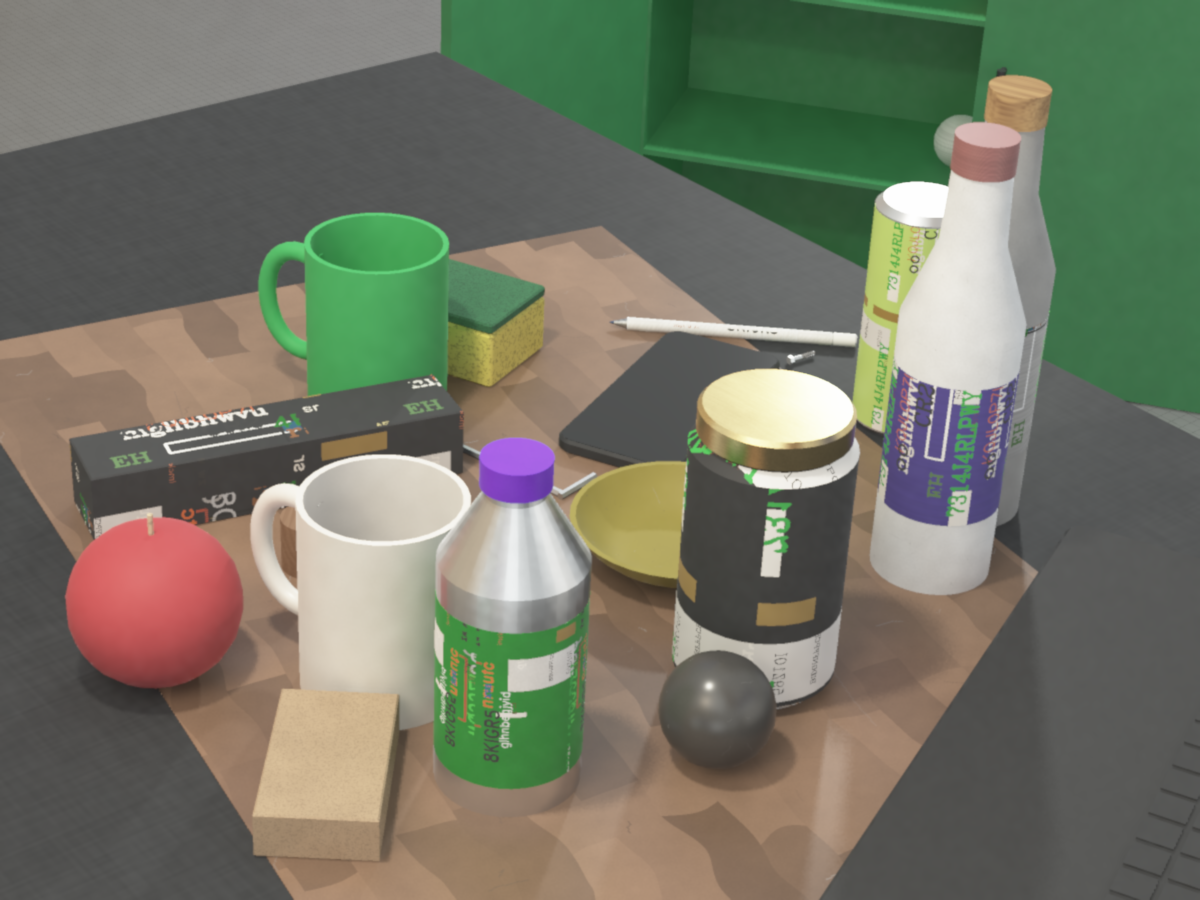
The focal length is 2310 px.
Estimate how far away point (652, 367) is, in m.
1.318
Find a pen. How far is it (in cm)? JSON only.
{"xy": [738, 331], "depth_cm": 136.8}
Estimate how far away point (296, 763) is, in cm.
96.9
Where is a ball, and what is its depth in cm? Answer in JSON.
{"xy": [717, 709], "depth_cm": 98.3}
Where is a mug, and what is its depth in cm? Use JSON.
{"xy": [362, 582], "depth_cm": 98.8}
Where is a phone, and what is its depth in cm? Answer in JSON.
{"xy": [656, 401], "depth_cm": 128.4}
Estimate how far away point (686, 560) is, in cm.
103.4
